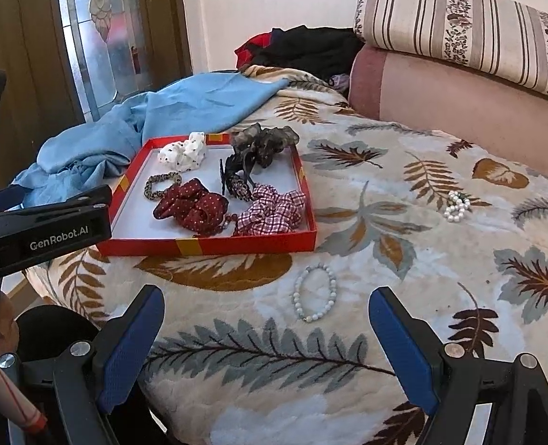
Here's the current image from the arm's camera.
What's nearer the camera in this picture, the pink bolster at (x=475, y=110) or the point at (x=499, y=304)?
The point at (x=499, y=304)

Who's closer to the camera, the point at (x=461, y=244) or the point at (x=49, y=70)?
The point at (x=461, y=244)

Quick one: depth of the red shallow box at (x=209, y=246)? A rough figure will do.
About 31 centimeters

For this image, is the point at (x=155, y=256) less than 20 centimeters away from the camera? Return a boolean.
False

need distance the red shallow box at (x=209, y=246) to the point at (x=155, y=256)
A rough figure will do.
About 7 centimeters

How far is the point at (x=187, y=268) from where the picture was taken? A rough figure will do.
About 30 centimeters

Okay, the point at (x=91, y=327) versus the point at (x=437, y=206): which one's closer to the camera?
The point at (x=91, y=327)

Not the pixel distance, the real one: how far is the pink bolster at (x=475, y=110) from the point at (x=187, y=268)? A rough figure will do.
About 70 centimeters

